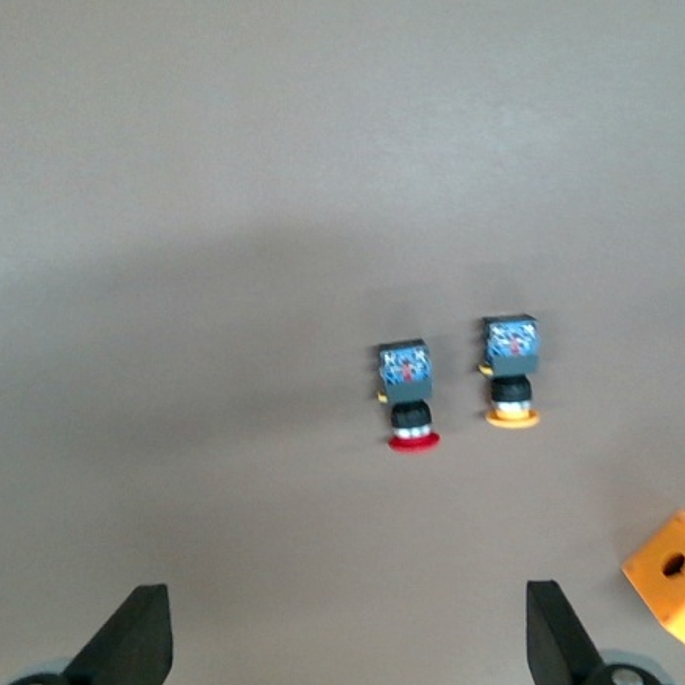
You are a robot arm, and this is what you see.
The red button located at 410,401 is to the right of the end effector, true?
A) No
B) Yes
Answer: B)
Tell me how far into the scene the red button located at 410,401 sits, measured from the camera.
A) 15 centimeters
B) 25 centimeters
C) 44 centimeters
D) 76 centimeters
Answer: C)
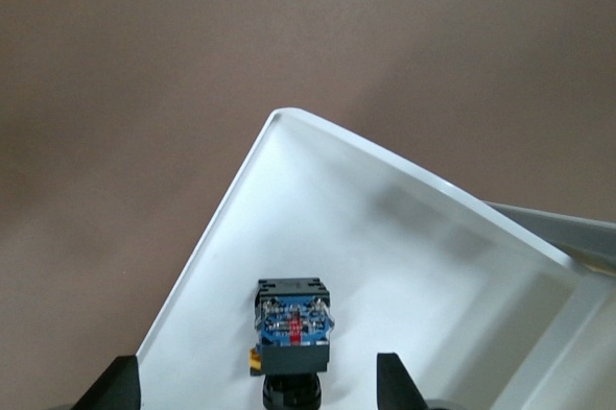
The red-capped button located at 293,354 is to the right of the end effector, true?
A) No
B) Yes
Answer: B)
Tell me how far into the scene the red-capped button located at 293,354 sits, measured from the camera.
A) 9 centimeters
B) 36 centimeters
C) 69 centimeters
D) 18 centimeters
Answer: D)
